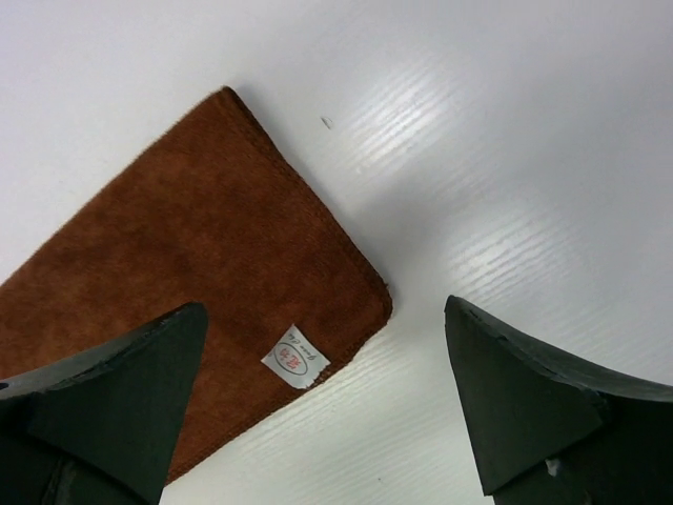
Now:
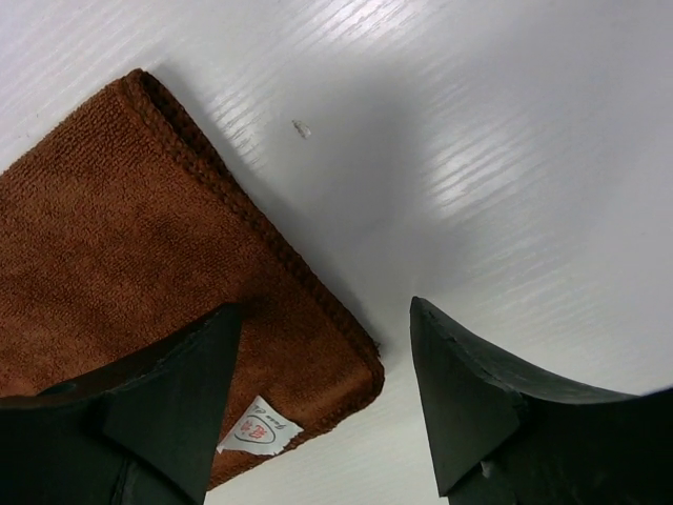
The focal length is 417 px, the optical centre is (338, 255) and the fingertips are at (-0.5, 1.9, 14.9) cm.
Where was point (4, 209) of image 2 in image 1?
[135, 180]
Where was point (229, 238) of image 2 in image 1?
[277, 194]
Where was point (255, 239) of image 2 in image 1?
[295, 194]
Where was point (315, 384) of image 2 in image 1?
[339, 315]
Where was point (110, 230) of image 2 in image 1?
[198, 195]
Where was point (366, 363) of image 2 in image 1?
[378, 295]
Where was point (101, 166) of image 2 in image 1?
[199, 144]
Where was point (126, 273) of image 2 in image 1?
[205, 227]
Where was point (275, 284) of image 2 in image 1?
[308, 228]
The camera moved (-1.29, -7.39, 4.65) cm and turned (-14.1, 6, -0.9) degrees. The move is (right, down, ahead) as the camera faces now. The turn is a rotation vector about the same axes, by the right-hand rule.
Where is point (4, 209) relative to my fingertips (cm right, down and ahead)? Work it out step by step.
Match in image 1: (135, 180)
Lens distortion: small
With the camera's turn undone = (135, 180) rotated by (14.1, -6, 0.9) degrees = (60, 54)
Disparity in y = 54 − 209 = -155 px
Pixels from centre = 54 − 255 = -201 px
Depth = (focal length × move down − pixels from centre × move ahead) / disparity = (417 × (-7.39) − (-201) × 4.65) / (-155) = (-3081.63 − (-934.65)) / (-155) = -2146.98 / (-155) = 13.9 cm
Right of the camera = (x − centre x) × depth / focal length = (4 − 338) × 13.9 / 417 = -11.1 cm
Down from the camera = (y − centre y) × depth / focal length = (209 − 255) × 13.9 / 417 = -1.5 cm
Offset = (right, down, depth) − fingertips = (-11.1, -1.5, 13.9) − (-0.5, 1.9, 14.9) = (-10.6, -3.4, -1.0) cm
Would closing now pinch that exact spot? no
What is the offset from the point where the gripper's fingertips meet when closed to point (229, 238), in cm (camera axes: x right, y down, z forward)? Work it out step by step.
Match in image 1: (277, 194)
Lens distortion: small
With the camera's turn undone = (277, 194) rotated by (14.1, -6, 0.9) degrees = (227, 79)
Disparity in y = 79 − 238 = -159 px
Pixels from centre = 79 − 255 = -176 px
Depth = (focal length × move down − pixels from centre × move ahead) / disparity = (417 × (-7.39) − (-176) × 4.65) / (-159) = (-3081.63 − (-818.4)) / (-159) = -2263.23 / (-159) = 14.2 cm
Right of the camera = (x − centre x) × depth / focal length = (229 − 338) × 14.2 / 417 = -3.7 cm
Down from the camera = (y − centre y) × depth / focal length = (238 − 255) × 14.2 / 417 = -0.6 cm
Offset = (right, down, depth) − fingertips = (-3.7, -0.6, 14.2) − (-0.5, 1.9, 14.9) = (-3.2, -2.5, -0.7) cm
Would closing now pinch that exact spot? no
